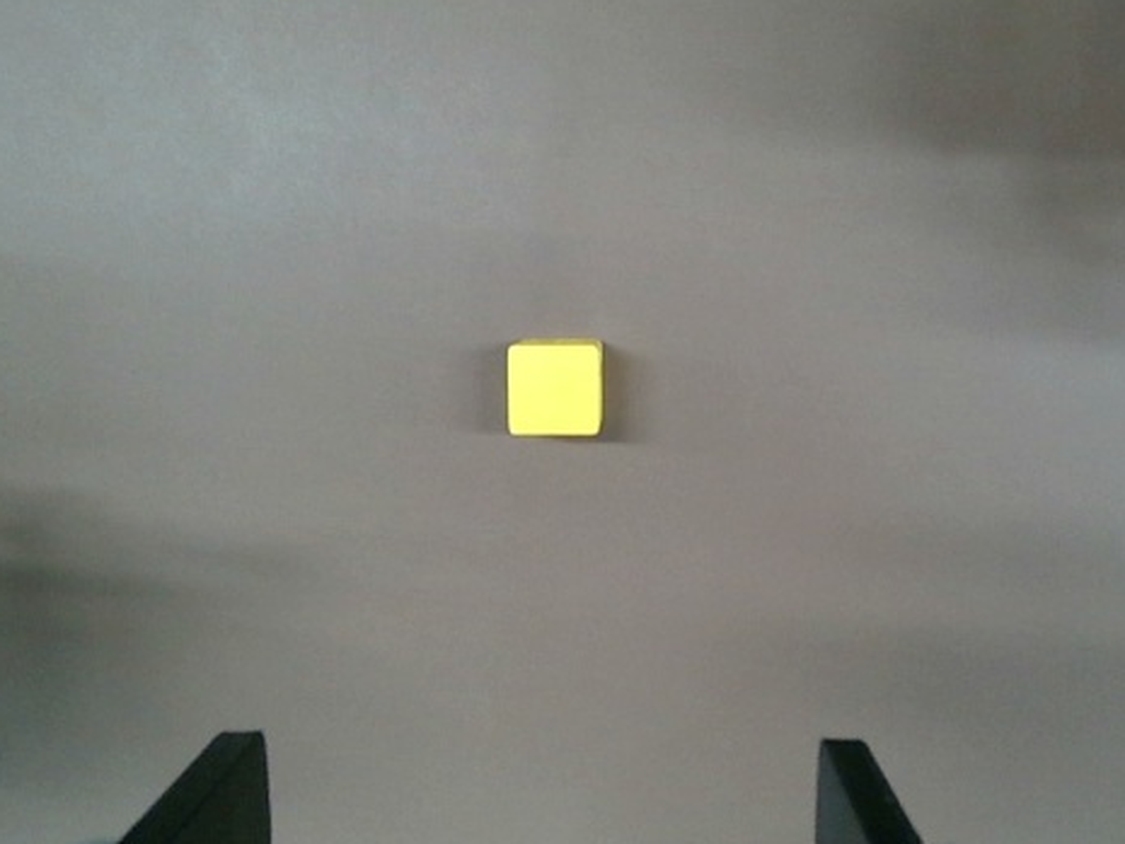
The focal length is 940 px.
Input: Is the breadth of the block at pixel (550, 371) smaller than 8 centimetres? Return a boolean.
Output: True
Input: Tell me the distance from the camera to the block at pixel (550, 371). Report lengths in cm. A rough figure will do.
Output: About 50 centimetres.
